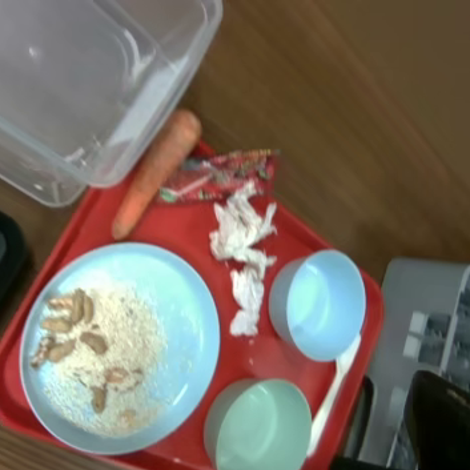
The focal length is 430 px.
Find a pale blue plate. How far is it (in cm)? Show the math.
Location: (136, 264)
Edges: (119, 244), (119, 453)
Apparent size = 453 - 244 = 209 px
True size ~ 18.5 cm
Distance = focal length * true size / apparent size = 430 * 18.5 / 209 = 38.1 cm
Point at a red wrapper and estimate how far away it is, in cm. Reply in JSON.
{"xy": [209, 177], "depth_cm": 42.9}
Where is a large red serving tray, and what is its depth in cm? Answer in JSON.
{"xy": [177, 225], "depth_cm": 42.7}
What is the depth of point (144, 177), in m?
0.384
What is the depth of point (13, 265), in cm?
34.5
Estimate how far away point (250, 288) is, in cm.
45.5
